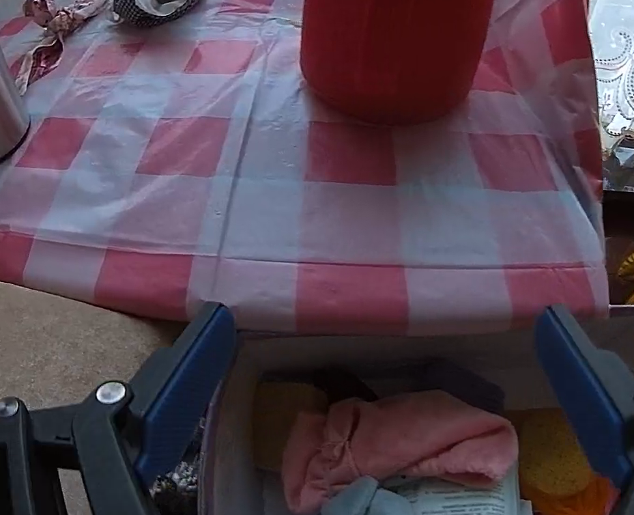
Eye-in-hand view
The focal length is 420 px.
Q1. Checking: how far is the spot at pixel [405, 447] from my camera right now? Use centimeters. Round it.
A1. It's roughly 22 centimeters from the lens.

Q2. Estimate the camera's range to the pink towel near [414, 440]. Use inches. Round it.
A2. Roughly 9 inches from the viewpoint.

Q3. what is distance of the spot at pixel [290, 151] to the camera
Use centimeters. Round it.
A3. Approximately 26 centimeters.

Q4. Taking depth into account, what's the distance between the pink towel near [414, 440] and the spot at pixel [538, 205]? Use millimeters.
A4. approx 165 millimeters

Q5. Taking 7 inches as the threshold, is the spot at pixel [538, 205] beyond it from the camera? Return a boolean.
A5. True

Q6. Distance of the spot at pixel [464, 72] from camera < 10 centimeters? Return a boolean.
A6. False

